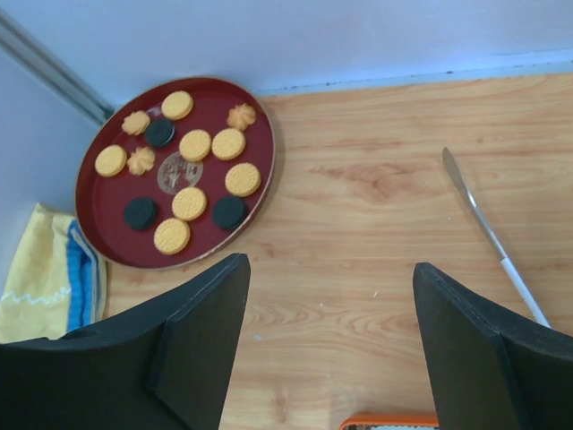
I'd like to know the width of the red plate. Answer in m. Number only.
0.300

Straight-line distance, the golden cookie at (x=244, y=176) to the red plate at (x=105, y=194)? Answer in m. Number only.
0.223

